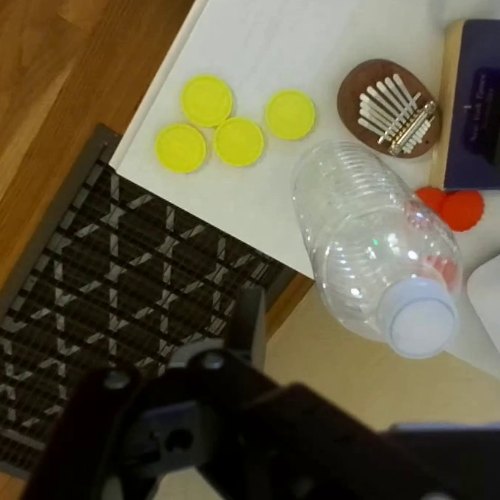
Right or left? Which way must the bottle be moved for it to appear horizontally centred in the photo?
left
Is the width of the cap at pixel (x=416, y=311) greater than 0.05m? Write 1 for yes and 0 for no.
0
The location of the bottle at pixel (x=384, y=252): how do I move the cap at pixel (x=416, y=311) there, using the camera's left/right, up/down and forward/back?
0.008m to the left / 0.019m up / 0.022m forward
